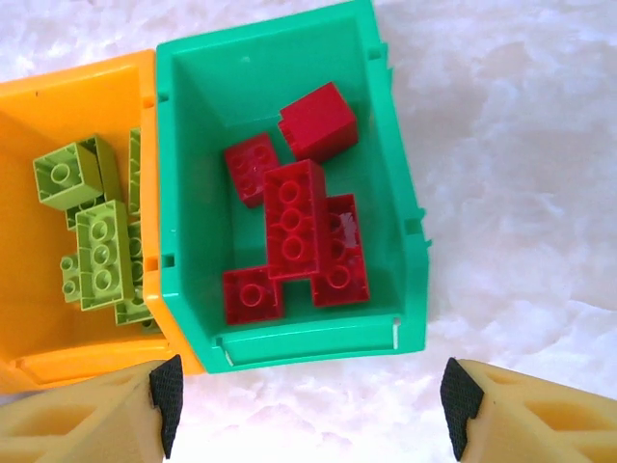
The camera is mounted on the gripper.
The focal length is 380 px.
<question>In the left-right direction, how far is the lime green lego near <67, 174> from the fingers?
[a] 152 millimeters to the right
[b] 152 millimeters to the left</question>
<answer>b</answer>
<question>For this frame, decide whether the end effector is aligned with the red lego near <318, 125> to within 20 millimeters.
[a] No
[b] Yes</question>
<answer>a</answer>
<question>Are my finger tips less than 500 millimeters off from the lime green brick near <69, 264>?
[a] No
[b] Yes</question>
<answer>b</answer>
<question>How far is the lime green lego near <67, 174> beyond where the jaws currently end, along the gripper axis?
[a] 285 millimeters
[b] 163 millimeters
[c] 497 millimeters
[d] 93 millimeters</question>
<answer>b</answer>
<question>In the gripper frame, how far must I translate up or down so I'm aligned with the lime green lego near <67, 174>?</question>
<answer>4 millimeters up</answer>
<question>Going 200 millimeters along the direction the fingers point: short of the red lego near <318, 125> still?
[a] No
[b] Yes</question>
<answer>a</answer>
